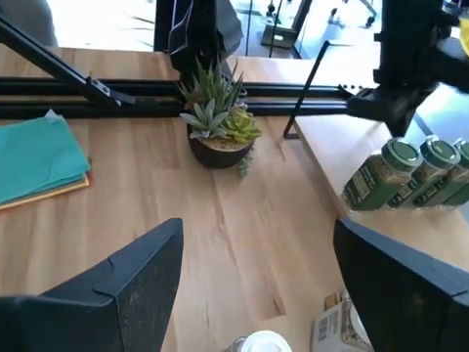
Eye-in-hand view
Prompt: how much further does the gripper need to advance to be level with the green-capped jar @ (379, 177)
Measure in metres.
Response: 0.266m

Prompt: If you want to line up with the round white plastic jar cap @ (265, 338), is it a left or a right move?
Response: right

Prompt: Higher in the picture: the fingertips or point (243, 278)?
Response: the fingertips

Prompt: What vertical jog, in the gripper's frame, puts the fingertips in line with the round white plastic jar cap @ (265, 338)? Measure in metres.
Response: 0.153m down

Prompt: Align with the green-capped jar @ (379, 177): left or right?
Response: right

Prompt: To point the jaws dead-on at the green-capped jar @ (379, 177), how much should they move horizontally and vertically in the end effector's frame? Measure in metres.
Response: 0.171m right, 0.081m down

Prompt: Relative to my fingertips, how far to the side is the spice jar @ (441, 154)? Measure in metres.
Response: 0.240m right

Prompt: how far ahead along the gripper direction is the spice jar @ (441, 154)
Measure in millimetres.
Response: 264mm

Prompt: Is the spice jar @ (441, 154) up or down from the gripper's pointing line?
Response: down

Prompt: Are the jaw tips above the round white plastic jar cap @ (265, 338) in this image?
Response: yes

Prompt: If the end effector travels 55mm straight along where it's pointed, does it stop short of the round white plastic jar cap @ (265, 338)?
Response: yes

